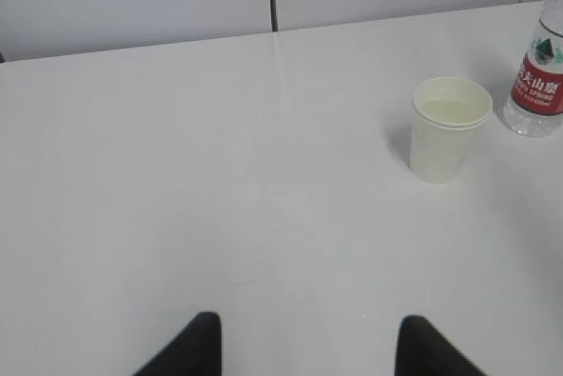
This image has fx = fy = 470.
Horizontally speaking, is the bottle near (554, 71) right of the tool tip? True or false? true
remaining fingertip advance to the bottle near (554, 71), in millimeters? 376 millimeters
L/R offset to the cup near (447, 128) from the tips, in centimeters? right 11.7 centimeters
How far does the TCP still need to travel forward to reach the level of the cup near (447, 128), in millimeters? 305 millimeters
